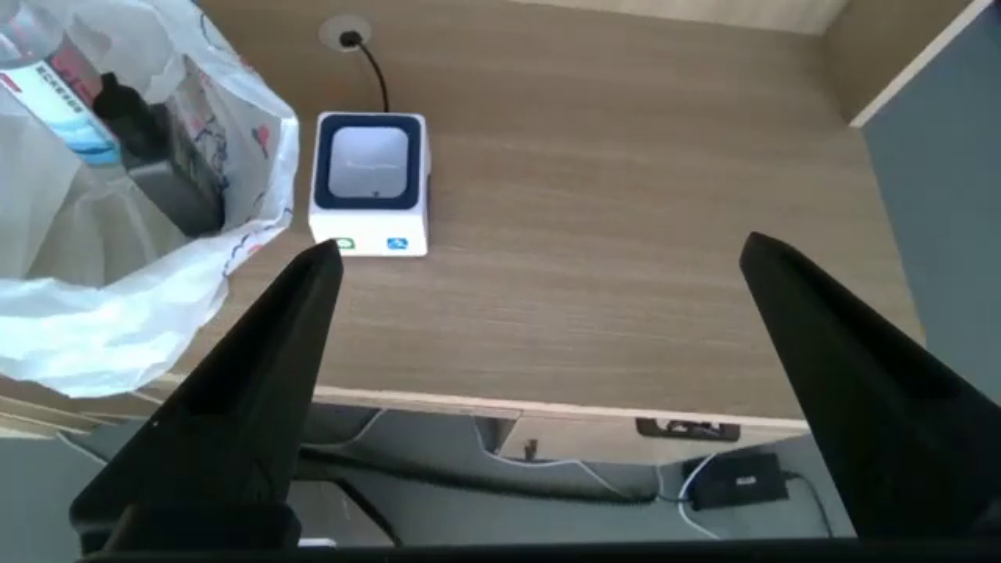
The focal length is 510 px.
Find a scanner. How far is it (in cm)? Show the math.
Location: (369, 179)
Endpoints: (367, 255), (371, 112)
Size in pixels = √((371 - 367)² + (255 - 112)²) = 143 px
Physical size ≈ 12.6 cm
Distance from the camera = focal length · physical size / size in pixels = 510 · 12.6 / 143 = 44.9 cm
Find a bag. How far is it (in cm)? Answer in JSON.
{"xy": [141, 297], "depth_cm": 35.3}
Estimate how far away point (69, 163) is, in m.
0.449
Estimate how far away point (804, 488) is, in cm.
122.2
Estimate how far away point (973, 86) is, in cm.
172.7
